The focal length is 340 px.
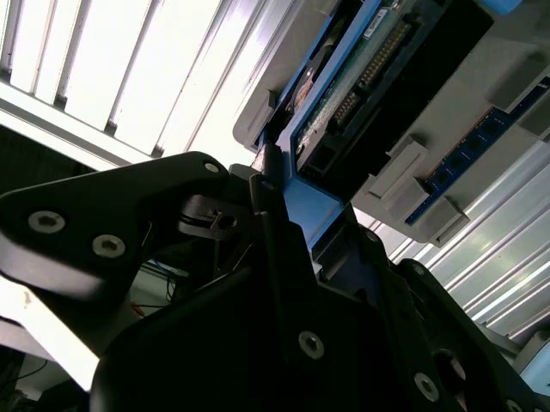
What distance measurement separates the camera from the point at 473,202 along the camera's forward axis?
29.8cm

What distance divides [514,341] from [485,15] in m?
0.441

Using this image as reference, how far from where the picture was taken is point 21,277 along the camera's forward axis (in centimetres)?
6.4

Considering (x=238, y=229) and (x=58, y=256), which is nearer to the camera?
(x=58, y=256)

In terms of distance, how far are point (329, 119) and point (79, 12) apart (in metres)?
0.214

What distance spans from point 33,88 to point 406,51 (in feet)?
0.898

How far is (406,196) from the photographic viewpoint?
279 millimetres

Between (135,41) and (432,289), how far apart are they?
0.787 ft

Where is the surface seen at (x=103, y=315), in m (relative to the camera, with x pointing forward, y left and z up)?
(0.066, 0.033, -0.022)

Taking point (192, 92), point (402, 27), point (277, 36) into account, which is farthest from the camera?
point (192, 92)

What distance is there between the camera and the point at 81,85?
9.88 inches

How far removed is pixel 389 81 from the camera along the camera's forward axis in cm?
10.0

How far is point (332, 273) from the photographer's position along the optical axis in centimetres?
12.3

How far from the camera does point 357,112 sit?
0.345 ft

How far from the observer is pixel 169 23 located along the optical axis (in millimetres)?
229

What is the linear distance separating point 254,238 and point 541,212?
1.066ft

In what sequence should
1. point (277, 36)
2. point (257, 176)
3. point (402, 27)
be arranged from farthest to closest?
1. point (277, 36)
2. point (257, 176)
3. point (402, 27)

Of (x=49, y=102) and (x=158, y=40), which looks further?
(x=49, y=102)

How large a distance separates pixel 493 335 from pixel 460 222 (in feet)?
0.684

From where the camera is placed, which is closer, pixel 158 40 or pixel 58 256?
pixel 58 256

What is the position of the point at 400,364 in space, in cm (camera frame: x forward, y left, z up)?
(7.0, -2.6, -3.3)

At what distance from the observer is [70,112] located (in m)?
0.262

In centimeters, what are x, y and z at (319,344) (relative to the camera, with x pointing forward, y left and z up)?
(6.5, -0.9, -2.7)
